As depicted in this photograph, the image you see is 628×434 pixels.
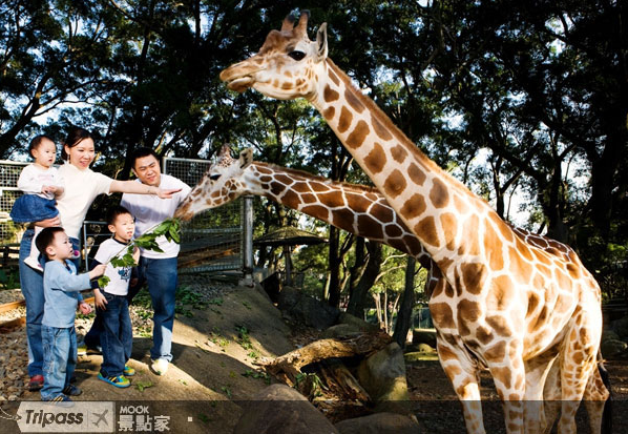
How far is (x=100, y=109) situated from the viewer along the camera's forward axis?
19.5 m

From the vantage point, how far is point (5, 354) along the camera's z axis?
5.17 meters

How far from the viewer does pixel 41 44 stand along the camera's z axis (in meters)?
17.1

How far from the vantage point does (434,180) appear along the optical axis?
11.3ft

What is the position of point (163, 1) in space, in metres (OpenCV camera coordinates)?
(-4.58, -6.55, 15.71)

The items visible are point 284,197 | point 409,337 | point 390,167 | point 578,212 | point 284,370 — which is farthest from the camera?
point 409,337

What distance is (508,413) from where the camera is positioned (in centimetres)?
342

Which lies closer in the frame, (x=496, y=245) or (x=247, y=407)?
(x=496, y=245)

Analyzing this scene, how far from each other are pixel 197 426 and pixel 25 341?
231 cm

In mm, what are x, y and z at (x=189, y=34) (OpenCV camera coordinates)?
(-3572, -5244, 14830)

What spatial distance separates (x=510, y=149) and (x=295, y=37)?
596 inches

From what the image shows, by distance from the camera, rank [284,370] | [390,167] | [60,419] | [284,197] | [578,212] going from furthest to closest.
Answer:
1. [578,212]
2. [284,370]
3. [284,197]
4. [60,419]
5. [390,167]

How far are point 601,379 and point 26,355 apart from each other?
549cm

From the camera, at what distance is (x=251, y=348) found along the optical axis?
8.30 m

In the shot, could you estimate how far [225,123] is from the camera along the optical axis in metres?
16.4

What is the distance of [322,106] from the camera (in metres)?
3.28

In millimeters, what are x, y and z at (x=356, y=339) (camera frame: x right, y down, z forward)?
(657, 1899, 7994)

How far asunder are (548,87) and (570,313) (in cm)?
1175

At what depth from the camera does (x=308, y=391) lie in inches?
273

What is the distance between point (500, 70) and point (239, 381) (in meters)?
12.4

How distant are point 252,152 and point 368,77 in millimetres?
10895

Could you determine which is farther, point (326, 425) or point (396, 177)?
point (326, 425)

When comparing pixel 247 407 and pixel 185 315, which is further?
pixel 185 315
